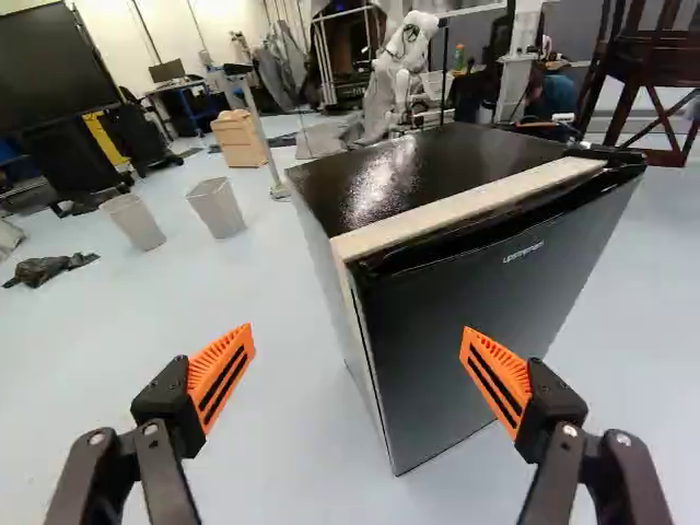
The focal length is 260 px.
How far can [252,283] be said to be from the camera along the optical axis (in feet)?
5.254

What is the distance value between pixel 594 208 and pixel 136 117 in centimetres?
525.0

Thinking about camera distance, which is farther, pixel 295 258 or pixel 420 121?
pixel 420 121

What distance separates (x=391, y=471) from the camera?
0.795m

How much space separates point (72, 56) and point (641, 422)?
464.2 cm

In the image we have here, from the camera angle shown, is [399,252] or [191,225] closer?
[399,252]

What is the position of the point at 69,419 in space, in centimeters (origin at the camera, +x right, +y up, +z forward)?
(-124.4, -62.3, 106.7)

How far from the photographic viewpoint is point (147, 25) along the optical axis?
16.182 ft

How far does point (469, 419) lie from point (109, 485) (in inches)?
32.00

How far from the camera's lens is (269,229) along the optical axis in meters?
2.120

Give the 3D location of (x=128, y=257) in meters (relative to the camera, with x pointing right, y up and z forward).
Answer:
(-1.884, 0.131, 2.094)

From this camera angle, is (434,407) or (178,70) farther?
(178,70)

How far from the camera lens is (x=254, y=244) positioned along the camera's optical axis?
1966mm

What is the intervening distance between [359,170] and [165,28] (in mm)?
7935

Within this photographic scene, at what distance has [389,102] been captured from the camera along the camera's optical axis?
8.797 feet

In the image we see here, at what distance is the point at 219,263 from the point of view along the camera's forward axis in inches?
72.30

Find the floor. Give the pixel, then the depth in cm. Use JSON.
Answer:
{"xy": [273, 438], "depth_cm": 91.6}

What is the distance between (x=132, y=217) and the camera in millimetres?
1944
